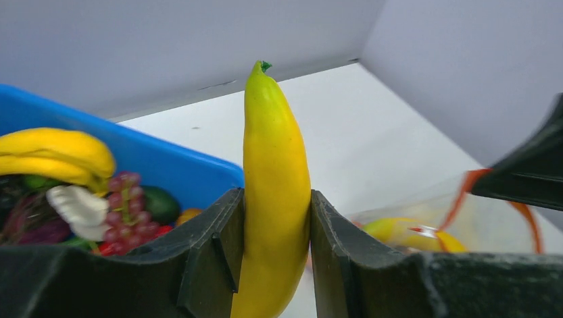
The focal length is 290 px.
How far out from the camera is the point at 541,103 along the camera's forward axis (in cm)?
62.6

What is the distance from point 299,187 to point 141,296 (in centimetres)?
7.8

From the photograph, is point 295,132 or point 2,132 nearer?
point 295,132

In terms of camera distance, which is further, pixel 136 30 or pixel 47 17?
pixel 136 30

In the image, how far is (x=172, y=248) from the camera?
7.3 centimetres

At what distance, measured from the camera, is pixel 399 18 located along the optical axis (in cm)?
81.1

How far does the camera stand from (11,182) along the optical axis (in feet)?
1.18

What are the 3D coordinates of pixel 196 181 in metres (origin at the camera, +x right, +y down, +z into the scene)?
(-0.120, 0.032, 0.414)

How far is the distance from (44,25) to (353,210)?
563 mm

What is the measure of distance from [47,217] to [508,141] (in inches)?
35.80

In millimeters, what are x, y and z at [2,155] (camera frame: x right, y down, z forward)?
(-323, -4, 342)

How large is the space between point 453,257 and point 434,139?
81.3 cm

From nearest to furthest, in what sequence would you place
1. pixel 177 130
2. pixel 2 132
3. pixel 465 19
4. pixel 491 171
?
pixel 491 171 < pixel 2 132 < pixel 177 130 < pixel 465 19

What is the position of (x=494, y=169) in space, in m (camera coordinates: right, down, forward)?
(0.193, 0.010, 0.259)

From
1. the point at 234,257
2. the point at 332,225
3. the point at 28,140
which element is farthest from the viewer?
the point at 28,140

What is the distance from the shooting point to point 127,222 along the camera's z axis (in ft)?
1.21

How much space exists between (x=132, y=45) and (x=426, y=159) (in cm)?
65.8

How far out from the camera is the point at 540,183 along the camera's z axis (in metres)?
0.24

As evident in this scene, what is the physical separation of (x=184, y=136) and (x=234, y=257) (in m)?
0.49

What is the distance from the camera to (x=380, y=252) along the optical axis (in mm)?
72

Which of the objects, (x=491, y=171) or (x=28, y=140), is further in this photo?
(x=28, y=140)

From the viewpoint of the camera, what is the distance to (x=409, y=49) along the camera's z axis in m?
0.82

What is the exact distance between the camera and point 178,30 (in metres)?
0.54
